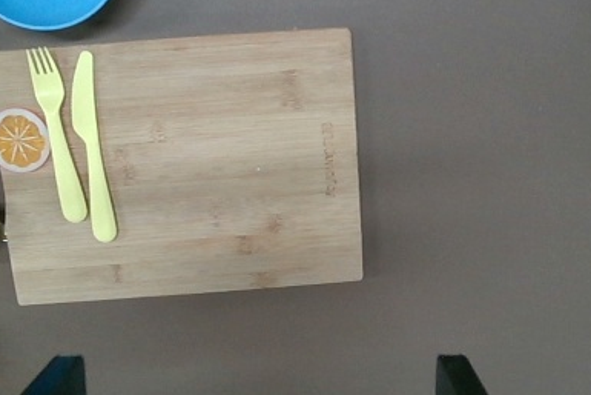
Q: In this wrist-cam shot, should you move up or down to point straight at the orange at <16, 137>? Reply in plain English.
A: In the gripper's camera frame, the direction toward the orange at <16, 137> is up.
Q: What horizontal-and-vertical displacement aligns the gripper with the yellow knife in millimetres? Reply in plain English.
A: To aim the arm at the yellow knife, jog it 180 mm to the left and 67 mm up.
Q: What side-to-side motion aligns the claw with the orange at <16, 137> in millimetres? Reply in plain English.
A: Measured left/right from the fingertips, the orange at <16, 137> sits 243 mm to the left.
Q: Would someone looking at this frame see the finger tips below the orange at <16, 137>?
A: Yes.
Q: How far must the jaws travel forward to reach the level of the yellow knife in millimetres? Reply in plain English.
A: The forward distance from the fingertips along the gripper's pointing direction to the yellow knife is 367 mm.
